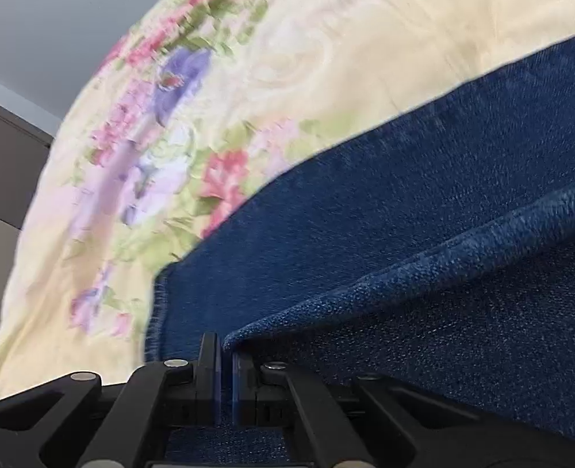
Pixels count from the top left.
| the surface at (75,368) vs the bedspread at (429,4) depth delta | 7 centimeters |
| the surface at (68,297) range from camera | 37 centimeters |
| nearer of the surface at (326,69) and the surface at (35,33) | The surface at (326,69) |
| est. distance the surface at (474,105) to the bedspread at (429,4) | 10 centimeters |
